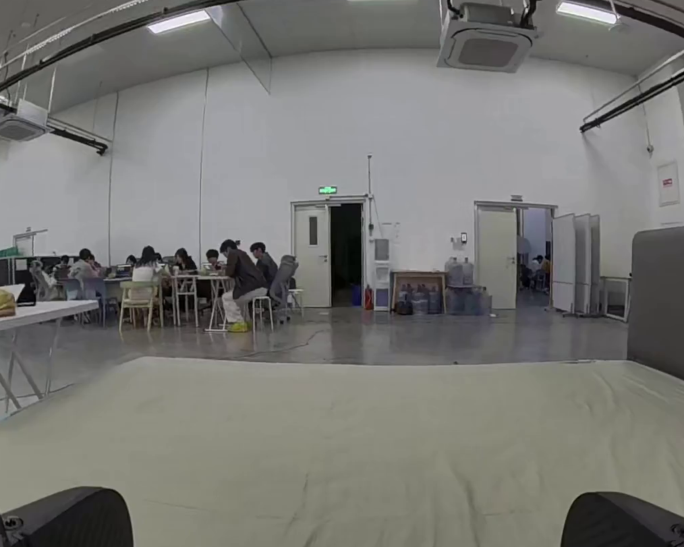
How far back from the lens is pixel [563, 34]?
575 cm
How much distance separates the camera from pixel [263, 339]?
457 cm
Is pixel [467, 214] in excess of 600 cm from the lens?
yes
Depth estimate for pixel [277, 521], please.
45 cm
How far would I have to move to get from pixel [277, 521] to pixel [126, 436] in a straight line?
45 cm
